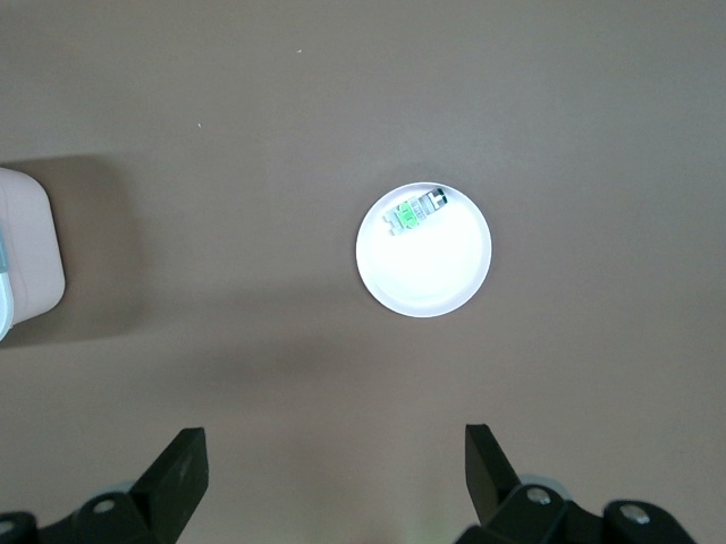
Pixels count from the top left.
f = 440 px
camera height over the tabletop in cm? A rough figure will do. It's 62 centimeters up.
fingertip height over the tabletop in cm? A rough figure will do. The tips are 47 centimeters up.
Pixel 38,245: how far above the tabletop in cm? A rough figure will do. It's 6 centimeters up.
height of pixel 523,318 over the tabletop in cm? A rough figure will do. Its height is 0 centimeters.
